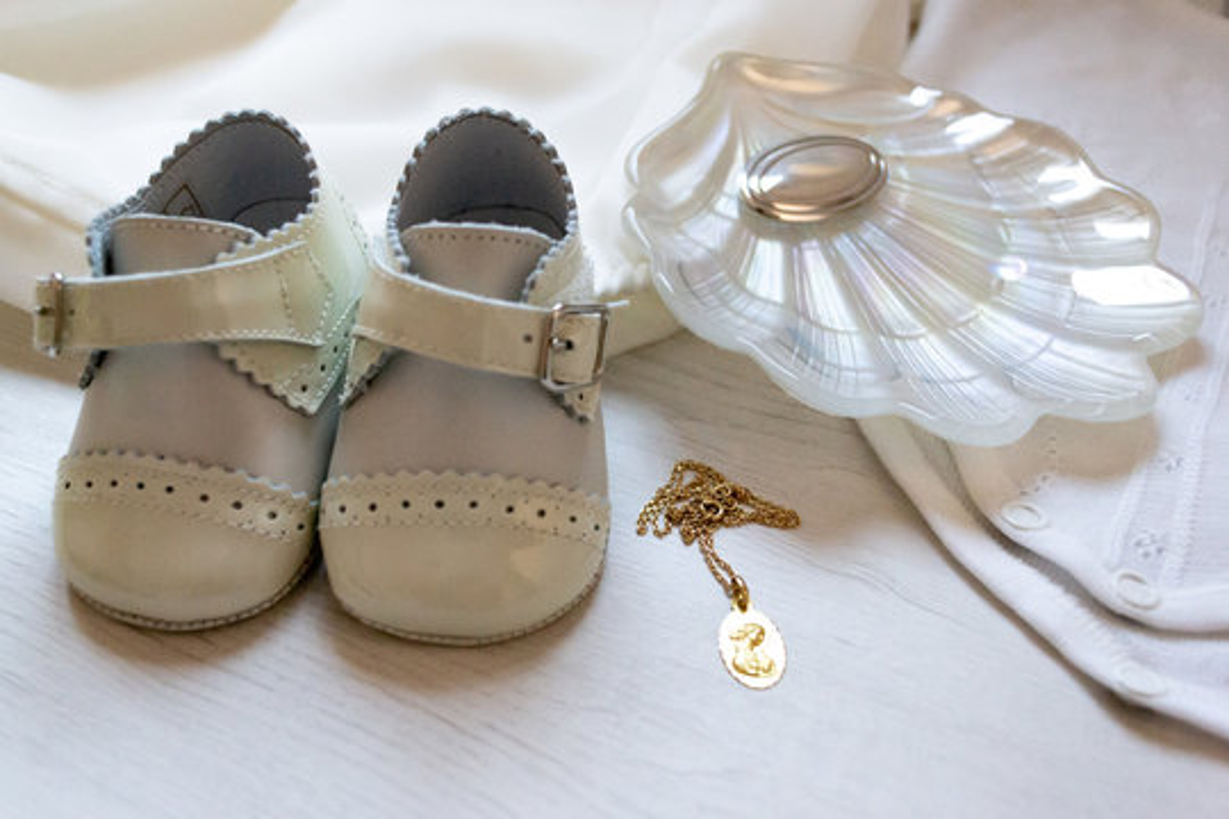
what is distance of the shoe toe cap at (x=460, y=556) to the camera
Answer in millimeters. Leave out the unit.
247
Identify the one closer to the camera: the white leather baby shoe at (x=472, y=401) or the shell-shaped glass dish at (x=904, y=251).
white leather baby shoe
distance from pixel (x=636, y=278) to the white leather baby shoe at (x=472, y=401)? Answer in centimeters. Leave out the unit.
7.7
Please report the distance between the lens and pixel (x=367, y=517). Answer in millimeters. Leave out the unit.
251
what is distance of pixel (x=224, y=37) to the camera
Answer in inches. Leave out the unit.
14.9
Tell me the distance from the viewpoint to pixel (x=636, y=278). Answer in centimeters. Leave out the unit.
32.1
